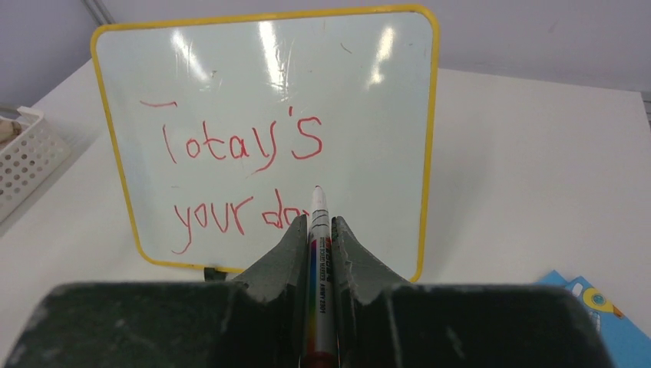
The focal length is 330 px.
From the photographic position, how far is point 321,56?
307mm

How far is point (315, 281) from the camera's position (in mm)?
103

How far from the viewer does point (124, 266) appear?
44.7cm

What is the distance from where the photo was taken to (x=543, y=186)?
45.3 cm

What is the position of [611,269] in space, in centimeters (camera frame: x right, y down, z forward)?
(33.3, 9.8, 38.0)

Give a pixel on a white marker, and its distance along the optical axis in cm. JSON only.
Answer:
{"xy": [318, 223], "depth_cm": 13.8}

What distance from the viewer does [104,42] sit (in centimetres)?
33.9

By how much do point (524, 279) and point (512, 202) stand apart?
107 millimetres

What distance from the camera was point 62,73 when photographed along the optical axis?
0.776 m

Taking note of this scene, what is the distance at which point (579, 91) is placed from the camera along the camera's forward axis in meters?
0.554

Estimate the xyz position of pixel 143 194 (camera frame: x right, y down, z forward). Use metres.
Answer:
(-0.213, 0.011, 0.390)

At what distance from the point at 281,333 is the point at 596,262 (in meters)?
0.467

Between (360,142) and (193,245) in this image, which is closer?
(360,142)

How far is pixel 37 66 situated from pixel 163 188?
0.621 metres

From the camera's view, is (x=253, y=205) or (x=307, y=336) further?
(x=253, y=205)

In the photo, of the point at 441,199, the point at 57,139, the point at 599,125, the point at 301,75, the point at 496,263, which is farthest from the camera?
the point at 57,139

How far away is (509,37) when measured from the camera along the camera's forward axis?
56.1 cm

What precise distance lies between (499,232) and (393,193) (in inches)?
7.17
